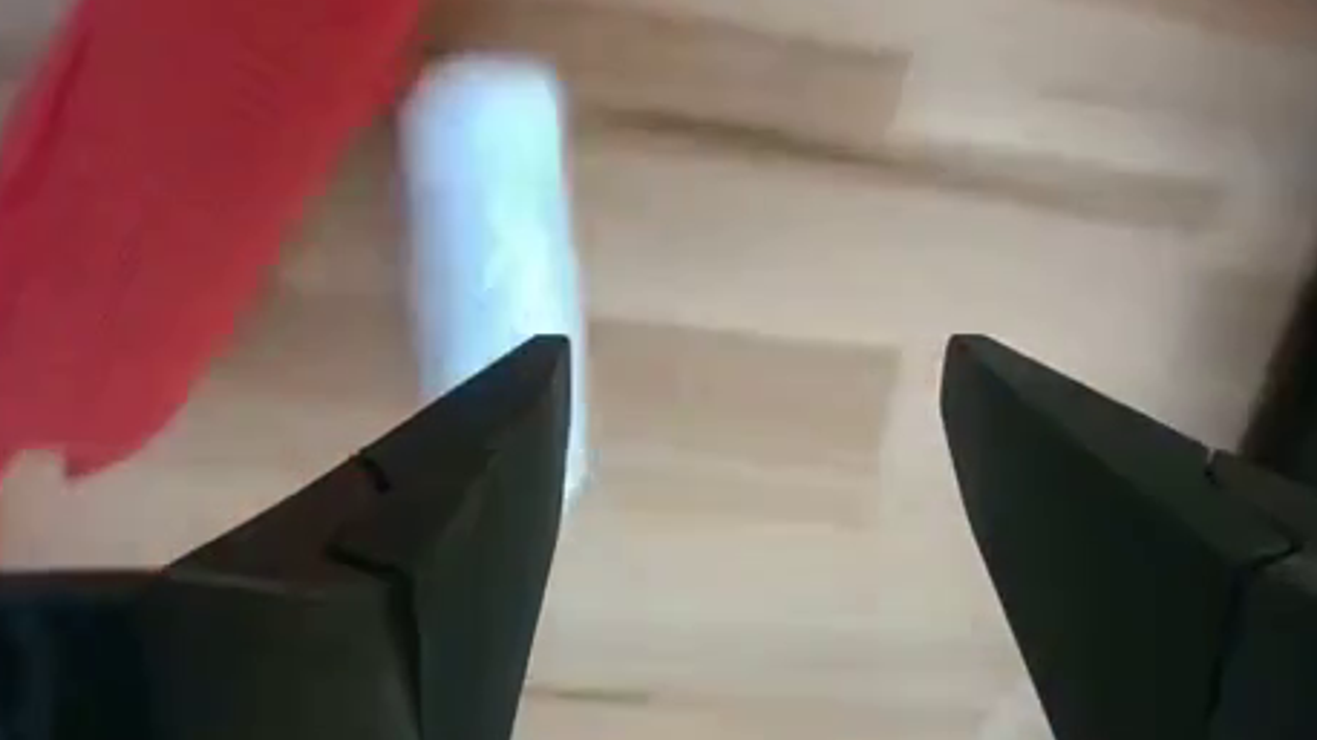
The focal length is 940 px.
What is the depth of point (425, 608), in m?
0.061
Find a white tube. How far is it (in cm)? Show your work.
Position in the image: (485, 260)
Edges: (411, 288), (577, 274)
Span in the image = sqrt((577 - 411)**2 + (288 - 274)**2) = 167 px
Physical span ~ 2.9 cm
Depth = focal length * physical span / span in the image = 940 * 2.9 / 167 = 16.3 cm
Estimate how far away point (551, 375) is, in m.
0.094
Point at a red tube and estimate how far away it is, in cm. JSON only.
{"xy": [177, 116], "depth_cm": 13.2}
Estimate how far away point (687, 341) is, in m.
0.197
